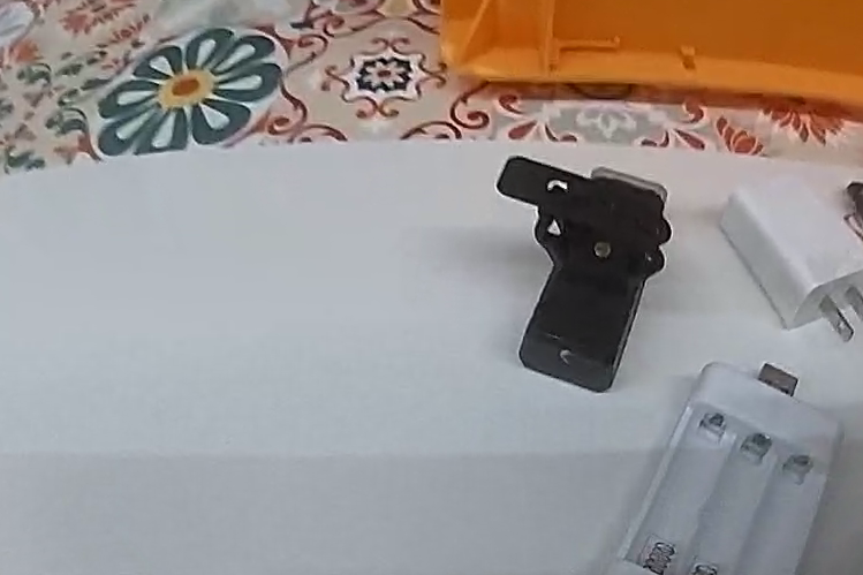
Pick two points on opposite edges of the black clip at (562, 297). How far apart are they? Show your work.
Physical span ≈ 5.9 cm
Edges: (544, 374), (592, 174)
Span in the image = √((592 − 544)² + (374 − 174)²) = 206 px
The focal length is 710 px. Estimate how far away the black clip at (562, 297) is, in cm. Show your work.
Distance from the camera = focal length × physical span ÷ span in the image = 710 × 5.9 ÷ 206 = 20.3 cm
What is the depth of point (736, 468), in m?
0.186
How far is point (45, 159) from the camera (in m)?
0.270
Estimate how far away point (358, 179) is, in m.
0.251
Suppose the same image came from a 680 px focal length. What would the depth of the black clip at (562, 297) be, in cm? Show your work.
Distance from the camera = focal length × physical span ÷ span in the image = 680 × 5.9 ÷ 206 = 19.5 cm
